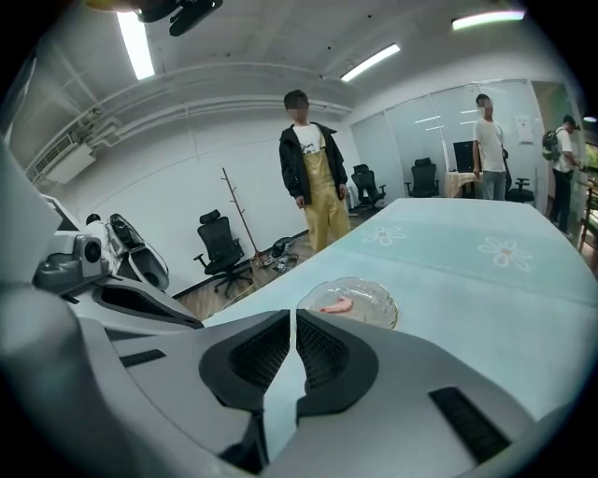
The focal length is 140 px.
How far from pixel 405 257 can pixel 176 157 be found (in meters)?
2.878

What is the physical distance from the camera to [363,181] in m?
2.483

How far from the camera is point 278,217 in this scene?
264.6 centimetres

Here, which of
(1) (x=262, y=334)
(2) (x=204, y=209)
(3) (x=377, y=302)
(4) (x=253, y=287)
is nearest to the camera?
(1) (x=262, y=334)

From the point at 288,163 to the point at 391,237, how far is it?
38.53 inches

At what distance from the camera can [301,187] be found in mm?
1099

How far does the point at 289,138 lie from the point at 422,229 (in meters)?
1.077

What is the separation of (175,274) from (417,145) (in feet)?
17.118

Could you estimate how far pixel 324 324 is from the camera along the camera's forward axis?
0.278 feet

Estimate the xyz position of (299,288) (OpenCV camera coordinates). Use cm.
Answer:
(0.3, 12.0, 32.9)

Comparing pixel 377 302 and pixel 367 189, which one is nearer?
pixel 377 302

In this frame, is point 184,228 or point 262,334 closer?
point 262,334

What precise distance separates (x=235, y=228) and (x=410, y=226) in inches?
93.22

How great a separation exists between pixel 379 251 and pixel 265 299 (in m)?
0.328

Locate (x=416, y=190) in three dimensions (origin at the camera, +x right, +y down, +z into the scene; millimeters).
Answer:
(2276, -932, 2185)

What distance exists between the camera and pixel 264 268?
2.102 metres

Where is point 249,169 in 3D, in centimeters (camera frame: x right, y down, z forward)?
(-85.4, -120.8, 222.9)

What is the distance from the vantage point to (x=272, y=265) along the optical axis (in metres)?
2.112

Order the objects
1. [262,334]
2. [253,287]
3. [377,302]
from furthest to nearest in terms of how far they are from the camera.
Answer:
[253,287], [377,302], [262,334]

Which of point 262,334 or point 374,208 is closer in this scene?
point 262,334

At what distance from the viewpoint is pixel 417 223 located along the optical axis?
42.5 centimetres

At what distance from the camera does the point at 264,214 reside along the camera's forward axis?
2.500 meters

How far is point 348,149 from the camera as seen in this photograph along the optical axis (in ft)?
10.333
